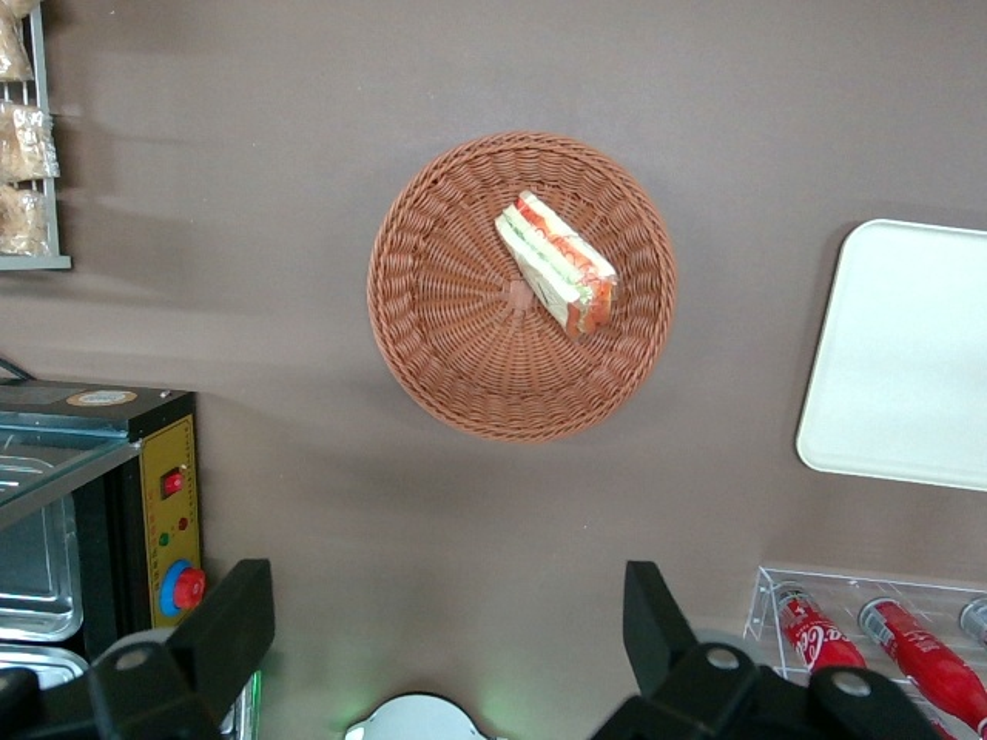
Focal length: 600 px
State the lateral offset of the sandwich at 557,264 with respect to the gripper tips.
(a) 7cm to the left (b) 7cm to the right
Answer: b
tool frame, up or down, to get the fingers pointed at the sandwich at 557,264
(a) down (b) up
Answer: b
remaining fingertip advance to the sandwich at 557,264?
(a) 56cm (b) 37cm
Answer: b
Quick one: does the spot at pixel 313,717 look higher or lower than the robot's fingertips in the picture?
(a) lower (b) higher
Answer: a
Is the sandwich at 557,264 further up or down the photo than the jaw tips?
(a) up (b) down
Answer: a
